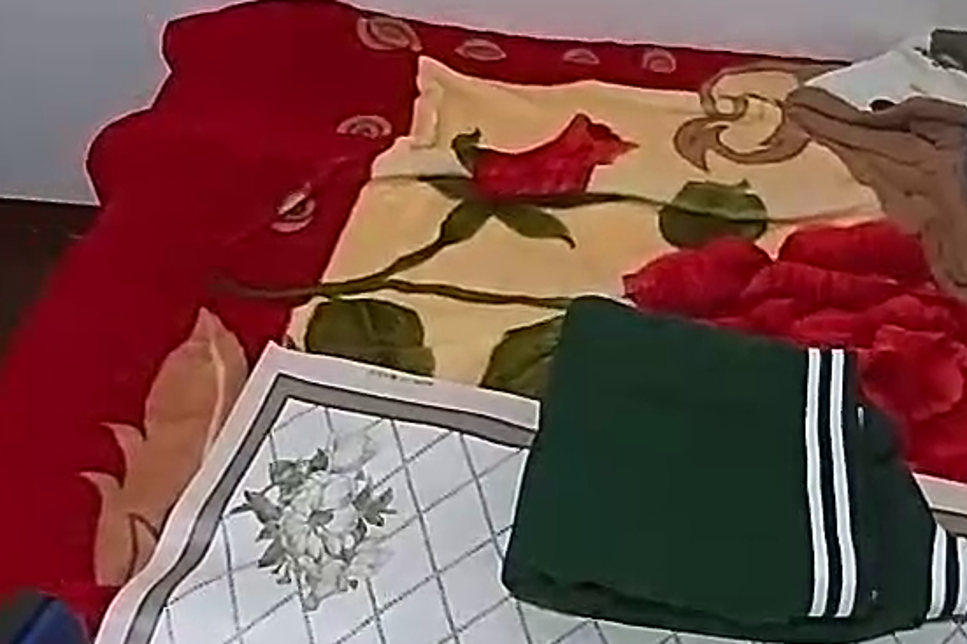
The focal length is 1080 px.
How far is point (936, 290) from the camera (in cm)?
95.8
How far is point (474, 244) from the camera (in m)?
1.02
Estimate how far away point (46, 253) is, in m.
1.61
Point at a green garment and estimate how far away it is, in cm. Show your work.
Position in the image: (713, 481)
Opposite edges: (535, 445), (946, 533)
Apparent size = sqrt((946 - 535)^2 + (533 - 445)^2) = 420 px
True size ≈ 30.5 cm
Distance = focal length * true size / apparent size = 1080 * 30.5 / 420 = 78.4 cm
